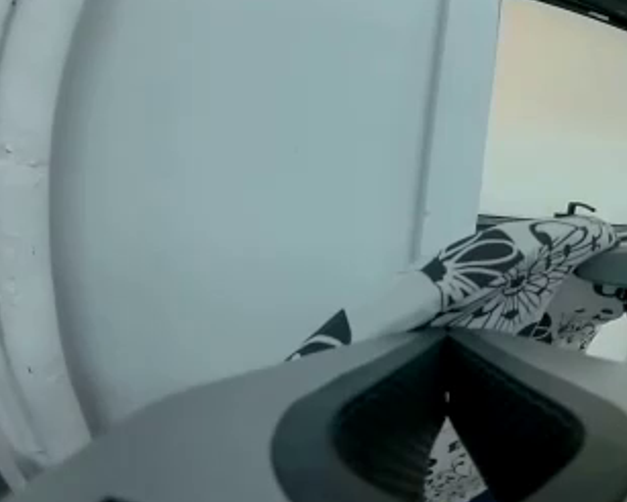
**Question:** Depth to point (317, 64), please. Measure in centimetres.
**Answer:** 45.4

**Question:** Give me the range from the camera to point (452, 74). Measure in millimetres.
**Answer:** 398

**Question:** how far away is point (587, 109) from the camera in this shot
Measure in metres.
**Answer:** 0.620

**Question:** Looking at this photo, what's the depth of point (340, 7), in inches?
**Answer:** 16.5

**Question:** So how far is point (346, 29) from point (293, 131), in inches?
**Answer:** 7.5

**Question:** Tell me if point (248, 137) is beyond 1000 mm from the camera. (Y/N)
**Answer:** N.

